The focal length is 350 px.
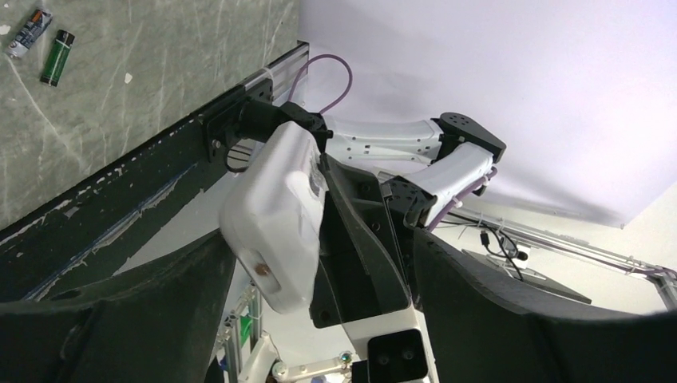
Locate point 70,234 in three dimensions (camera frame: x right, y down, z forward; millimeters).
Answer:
(-251, 38, 321)

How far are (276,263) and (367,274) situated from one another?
132mm

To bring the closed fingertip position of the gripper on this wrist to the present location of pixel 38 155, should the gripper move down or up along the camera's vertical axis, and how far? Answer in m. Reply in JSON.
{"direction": "up", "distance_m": 0.048}

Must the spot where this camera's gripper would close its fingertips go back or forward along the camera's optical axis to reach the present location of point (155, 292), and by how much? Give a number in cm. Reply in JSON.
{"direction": "back", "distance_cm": 6.8}

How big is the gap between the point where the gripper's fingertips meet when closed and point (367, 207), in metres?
0.10

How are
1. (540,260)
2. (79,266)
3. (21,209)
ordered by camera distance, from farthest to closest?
(540,260) → (79,266) → (21,209)

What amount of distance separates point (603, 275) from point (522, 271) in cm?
23.9

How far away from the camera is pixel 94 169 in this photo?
32.7 cm

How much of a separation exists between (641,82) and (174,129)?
31.40 inches

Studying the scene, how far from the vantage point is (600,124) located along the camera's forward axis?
0.69 meters

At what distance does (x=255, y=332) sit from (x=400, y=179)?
74.4 cm

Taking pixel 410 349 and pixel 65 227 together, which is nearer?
pixel 410 349

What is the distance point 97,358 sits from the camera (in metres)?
0.06

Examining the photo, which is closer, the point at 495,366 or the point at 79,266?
the point at 495,366

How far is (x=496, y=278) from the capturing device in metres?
0.09

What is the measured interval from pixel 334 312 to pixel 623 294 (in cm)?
94.5

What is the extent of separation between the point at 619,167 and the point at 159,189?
35.11 inches

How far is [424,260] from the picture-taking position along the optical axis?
126 mm

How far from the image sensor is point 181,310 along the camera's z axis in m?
0.10

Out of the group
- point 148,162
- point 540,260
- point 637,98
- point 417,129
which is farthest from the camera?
point 540,260

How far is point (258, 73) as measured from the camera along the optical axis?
22.82 inches

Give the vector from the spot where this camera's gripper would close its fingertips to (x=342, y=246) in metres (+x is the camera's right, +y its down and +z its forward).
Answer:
(0.010, 0.020, 0.096)

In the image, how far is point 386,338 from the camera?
254 mm

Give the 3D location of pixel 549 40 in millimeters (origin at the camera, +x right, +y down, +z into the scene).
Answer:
(382, -277, 614)

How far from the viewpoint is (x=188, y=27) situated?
0.39m

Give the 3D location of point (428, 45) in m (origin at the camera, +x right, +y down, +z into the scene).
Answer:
(0.179, -0.292, 0.678)

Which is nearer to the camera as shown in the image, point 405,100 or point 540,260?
point 405,100
